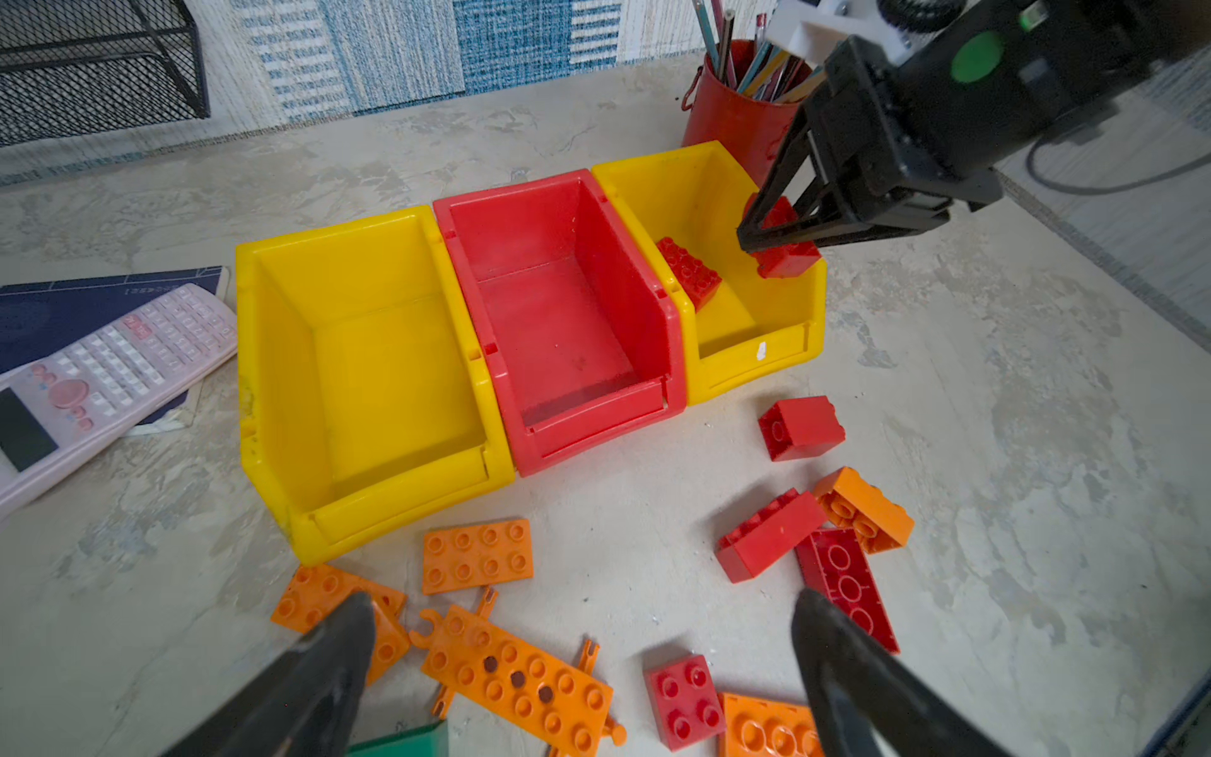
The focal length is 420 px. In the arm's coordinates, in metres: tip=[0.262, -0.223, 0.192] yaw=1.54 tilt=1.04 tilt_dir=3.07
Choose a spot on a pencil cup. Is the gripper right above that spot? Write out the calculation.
Pencil cup: at (721, 125)
Where the gripper would land: (554, 639)
Error right in the picture ≈ 0.127 m
Error up in the picture ≈ 0.343 m
Picture right, in the arm's axes = (cos(yaw), sin(yaw)) = (cos(1.54), sin(1.54)) = (0.031, 1.000)
Picture up, in the arm's axes = (-sin(yaw), cos(yaw)) = (-1.000, 0.031)
Move = error right · picture right + error up · picture up = 0.127 · (0.031, 1.000) + 0.343 · (-1.000, 0.031) = (-0.339, 0.138) m
Target = tip + move = (0.262, -0.223) + (-0.339, 0.138) = (-0.077, -0.085) m
Length of the move = √((-0.339)² + 0.138²) = 0.366 m
Lined up (within 0.02 m)? 0.366 ≥ 0.02, so no
